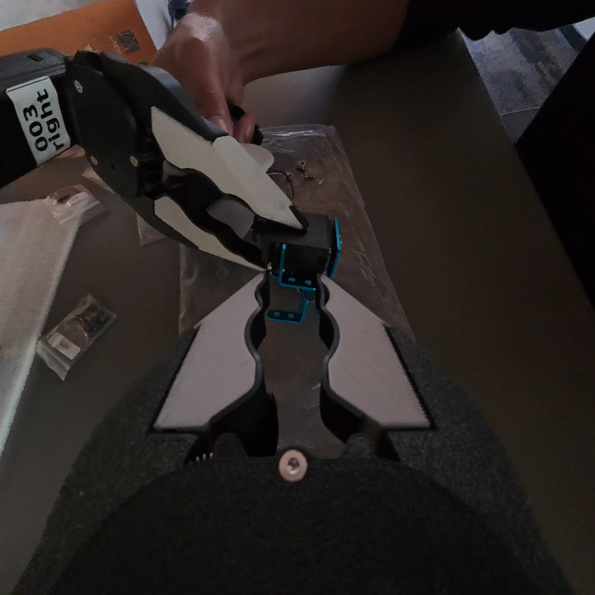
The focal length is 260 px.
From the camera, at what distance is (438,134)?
263 millimetres

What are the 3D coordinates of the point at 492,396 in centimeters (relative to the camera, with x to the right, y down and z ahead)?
(12.8, 6.5, 16.8)

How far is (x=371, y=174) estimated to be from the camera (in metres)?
0.251

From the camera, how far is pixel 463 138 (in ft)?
0.844

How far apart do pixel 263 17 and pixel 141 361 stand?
0.299 m

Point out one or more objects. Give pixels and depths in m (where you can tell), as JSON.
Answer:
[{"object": "desk", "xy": [454, 226], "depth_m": 0.220}, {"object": "clear plastic sheet", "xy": [351, 206]}]

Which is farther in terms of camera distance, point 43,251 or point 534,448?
point 43,251

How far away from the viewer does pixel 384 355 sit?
0.271 feet

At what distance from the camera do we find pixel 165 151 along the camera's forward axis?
15.0 centimetres

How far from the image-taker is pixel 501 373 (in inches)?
6.80

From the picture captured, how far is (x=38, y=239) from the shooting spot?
0.255 metres

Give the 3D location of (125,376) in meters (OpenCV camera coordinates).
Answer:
(-0.133, 0.062, 0.197)

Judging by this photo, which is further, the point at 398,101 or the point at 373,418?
the point at 398,101

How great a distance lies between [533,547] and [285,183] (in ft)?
0.883

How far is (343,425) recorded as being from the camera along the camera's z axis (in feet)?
0.237

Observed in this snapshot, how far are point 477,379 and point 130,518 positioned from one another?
0.199 m

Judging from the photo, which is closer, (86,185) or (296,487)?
(296,487)

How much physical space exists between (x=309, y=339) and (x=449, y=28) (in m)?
0.386
